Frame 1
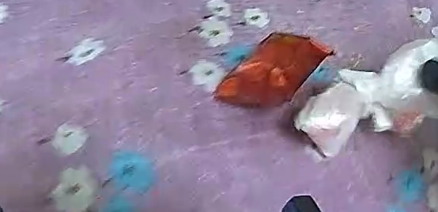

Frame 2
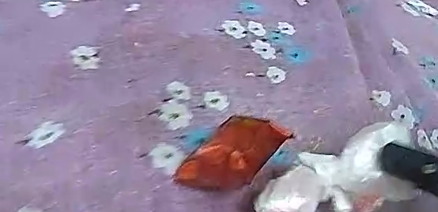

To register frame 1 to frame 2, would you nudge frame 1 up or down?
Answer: down
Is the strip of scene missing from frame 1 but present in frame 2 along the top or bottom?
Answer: top
